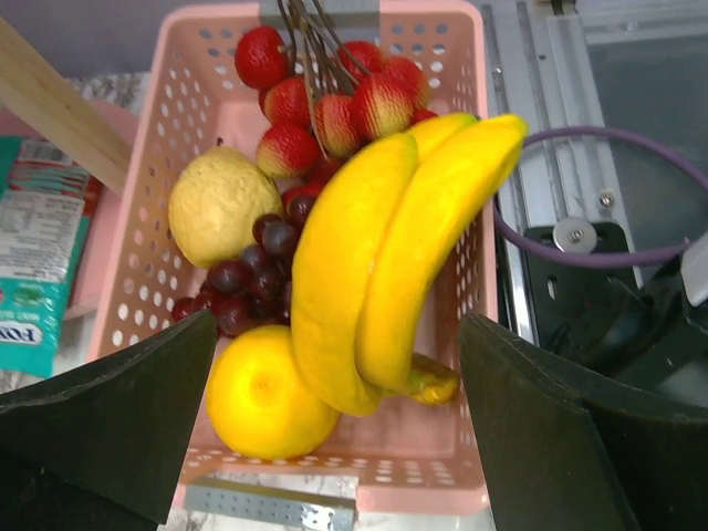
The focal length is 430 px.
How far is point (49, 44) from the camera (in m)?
0.373
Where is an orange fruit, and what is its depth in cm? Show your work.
Location: (267, 415)
Edges: (231, 343), (296, 456)
Apparent size = √((296 - 231)² + (456 - 343)²) = 130 px
Actual size ≈ 7.0 cm
Depth = focal length × actual size / apparent size = 430 × 7.0 / 130 = 23.2 cm
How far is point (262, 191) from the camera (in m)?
0.270
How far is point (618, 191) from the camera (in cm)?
31.6
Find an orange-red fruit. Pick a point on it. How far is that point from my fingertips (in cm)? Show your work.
Where the fingertips would meet: at (338, 325), depth ≈ 14.9 cm
Orange-red fruit: at (285, 152), depth ≈ 26.6 cm
Forward = object depth - fingertip depth = 26.6 - 14.9 = 11.7 cm
Right of the fingertips ≈ -3.7 cm
Down from the fingertips ≈ -9.2 cm
Total distance = √(forward² + right² + down²) = √(11.7² + (-3.7)² + (-9.2)²) = 15.3 cm
